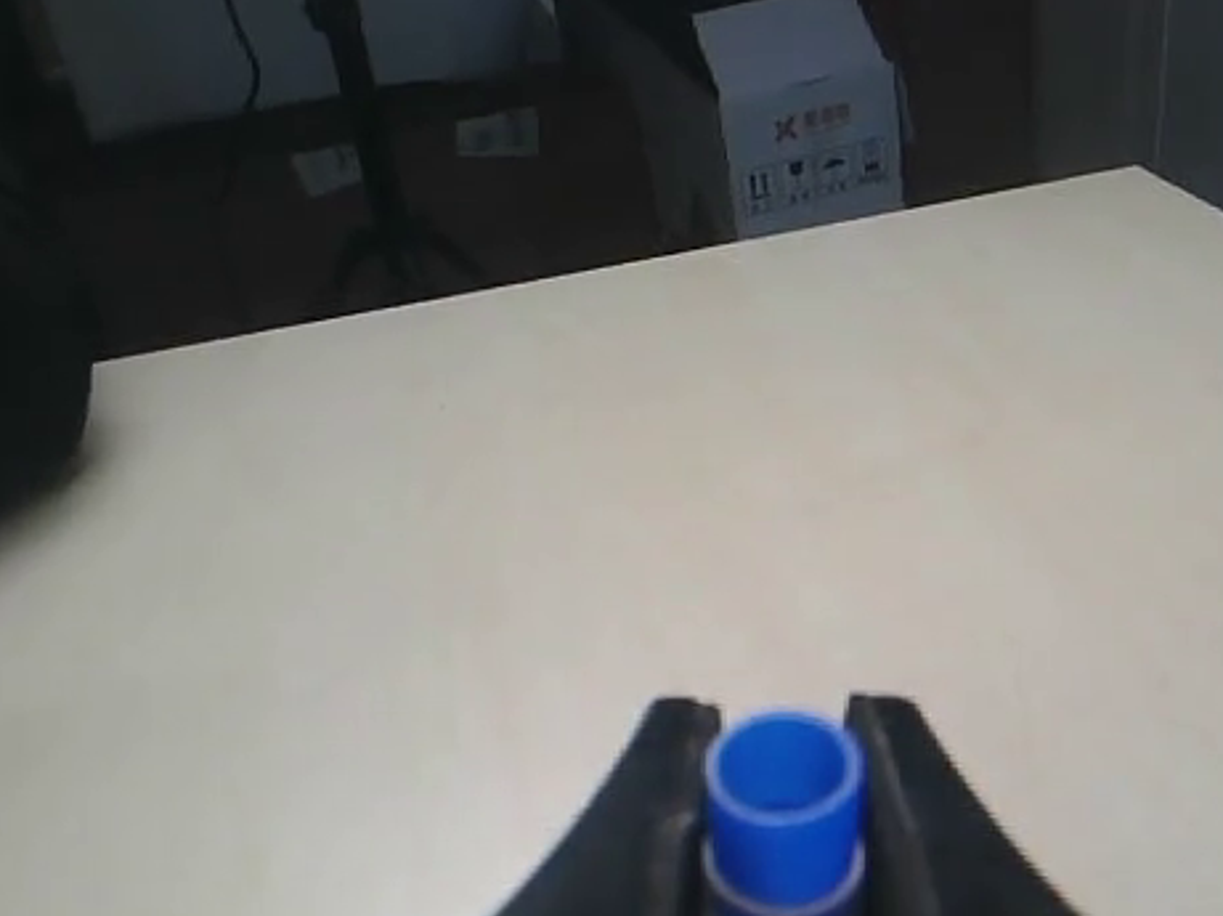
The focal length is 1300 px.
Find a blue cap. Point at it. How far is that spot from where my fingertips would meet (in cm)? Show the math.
Where the fingertips would meet: pixel (784, 792), depth ≈ 12.0 cm
Blue cap: pixel (783, 776), depth ≈ 10.3 cm
Ahead = object depth − fingertip depth = 10.3 − 12.0 = -1.7 cm
Right of the fingertips ≈ 0.0 cm
Down from the fingertips ≈ -0.6 cm
Straight-line distance = √(ahead² + right² + down²) = √((-1.7)² + 0.0² + (-0.6)²) = 1.8 cm
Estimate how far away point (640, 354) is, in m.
0.61
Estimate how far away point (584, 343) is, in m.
0.62
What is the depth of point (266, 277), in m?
1.59
